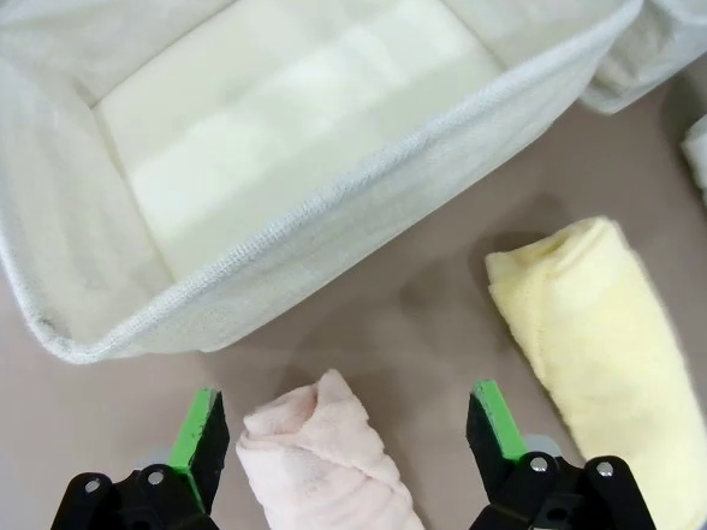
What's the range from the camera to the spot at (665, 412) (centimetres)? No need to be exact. About 18 cm
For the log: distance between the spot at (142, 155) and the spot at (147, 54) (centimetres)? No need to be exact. About 8 cm
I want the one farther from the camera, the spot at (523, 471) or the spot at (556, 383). The spot at (556, 383)
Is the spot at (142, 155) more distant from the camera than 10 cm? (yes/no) Yes
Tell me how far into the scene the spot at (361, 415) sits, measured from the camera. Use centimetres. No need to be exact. About 21 cm
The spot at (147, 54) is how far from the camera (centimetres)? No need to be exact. About 26 cm
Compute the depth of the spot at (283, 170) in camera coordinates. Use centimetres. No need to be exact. About 26 cm
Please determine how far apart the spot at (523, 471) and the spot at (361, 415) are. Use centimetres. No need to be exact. About 13 cm
